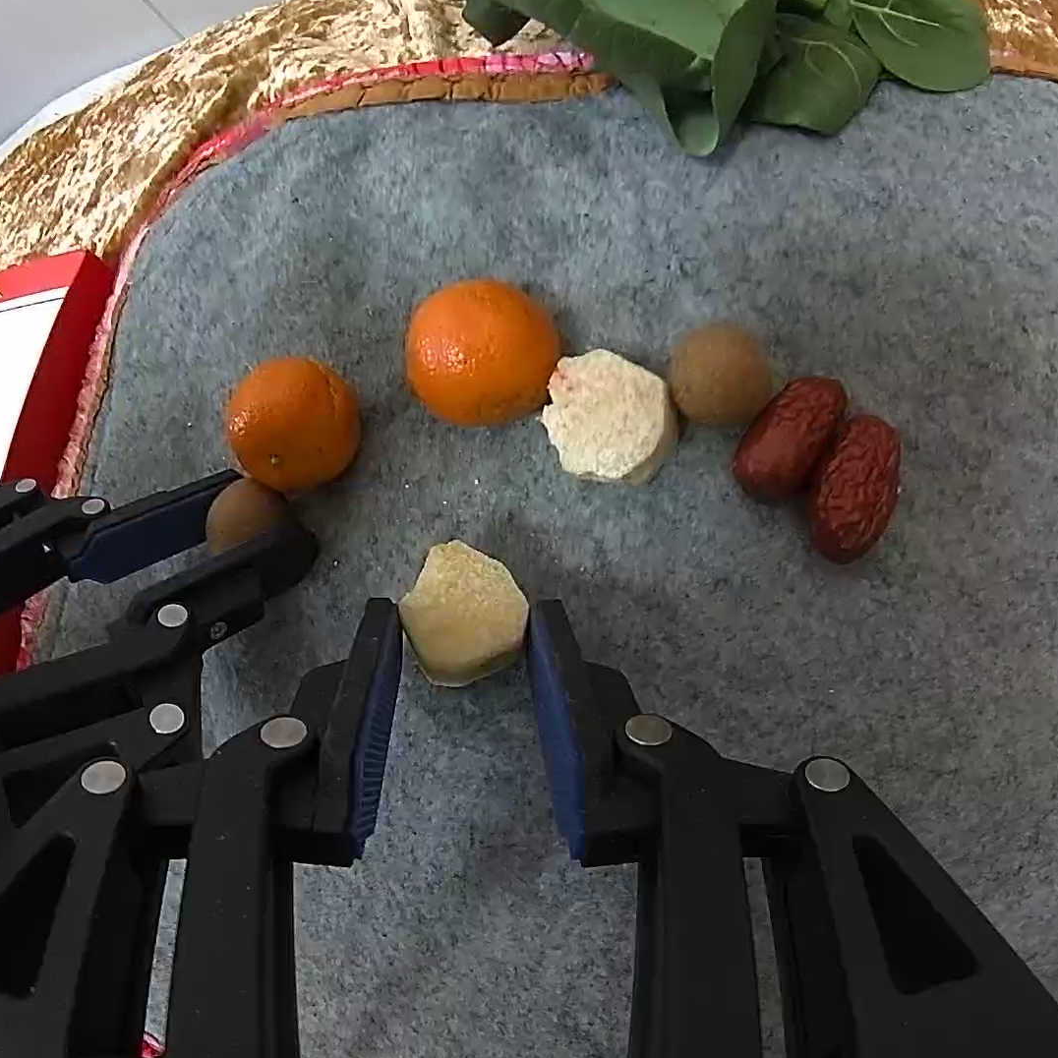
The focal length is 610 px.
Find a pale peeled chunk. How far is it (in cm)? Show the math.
Pixel: (462, 613)
Endpoints: (436, 545), (489, 674)
Span in pixels = √((489 − 436)² + (674 − 545)²) = 139 px
True span ≈ 2.9 cm
Depth = focal length × true span ÷ span in pixels = 610 × 2.9 ÷ 139 = 12.7 cm
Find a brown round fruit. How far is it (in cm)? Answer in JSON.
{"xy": [719, 374], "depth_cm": 10.7}
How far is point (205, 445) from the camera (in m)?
0.185
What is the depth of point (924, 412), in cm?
10.4
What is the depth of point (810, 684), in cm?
9.9
